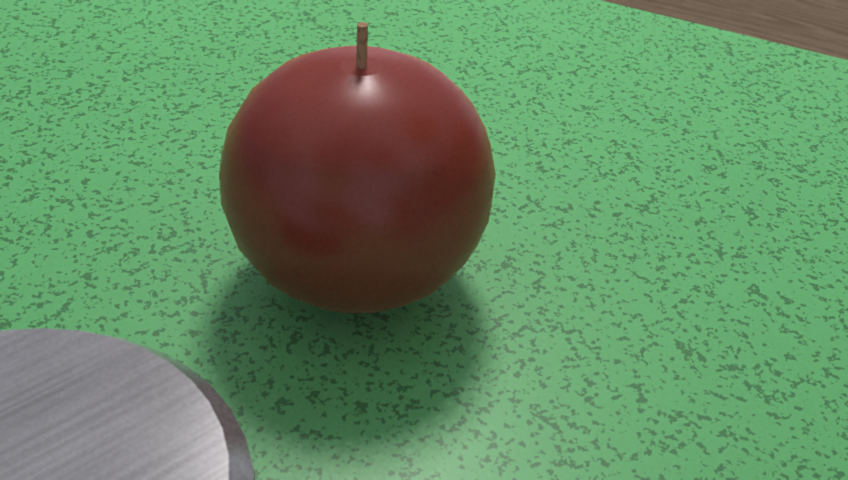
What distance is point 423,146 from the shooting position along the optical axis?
8.65 inches

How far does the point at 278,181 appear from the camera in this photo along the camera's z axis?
0.716 ft

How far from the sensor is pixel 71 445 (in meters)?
0.17

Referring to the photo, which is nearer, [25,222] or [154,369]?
[154,369]

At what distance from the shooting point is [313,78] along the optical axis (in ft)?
0.74

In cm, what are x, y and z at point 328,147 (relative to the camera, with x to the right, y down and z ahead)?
(-2.0, -2.0, 21.6)

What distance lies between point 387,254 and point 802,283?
0.12m

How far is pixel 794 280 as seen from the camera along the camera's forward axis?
0.908ft

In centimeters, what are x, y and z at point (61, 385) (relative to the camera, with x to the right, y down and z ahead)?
(-6.5, 2.6, 18.1)

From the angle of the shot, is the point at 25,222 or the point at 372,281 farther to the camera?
the point at 25,222

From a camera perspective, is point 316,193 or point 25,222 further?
point 25,222

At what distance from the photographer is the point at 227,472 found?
0.552 ft

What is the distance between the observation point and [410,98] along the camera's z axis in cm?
22.3

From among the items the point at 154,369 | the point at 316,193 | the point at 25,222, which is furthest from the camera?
the point at 25,222

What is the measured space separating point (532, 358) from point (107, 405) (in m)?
0.11

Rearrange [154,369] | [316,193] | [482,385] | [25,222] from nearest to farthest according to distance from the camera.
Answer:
[154,369] → [316,193] → [482,385] → [25,222]

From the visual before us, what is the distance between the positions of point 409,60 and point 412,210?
40 mm

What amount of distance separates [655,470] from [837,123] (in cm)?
18.2

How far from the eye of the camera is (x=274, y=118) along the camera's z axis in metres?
0.22

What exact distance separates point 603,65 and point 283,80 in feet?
0.58

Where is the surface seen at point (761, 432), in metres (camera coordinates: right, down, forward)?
(0.077, 0.044, 0.231)

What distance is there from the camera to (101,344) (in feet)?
0.62

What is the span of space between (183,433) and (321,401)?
5.9 centimetres
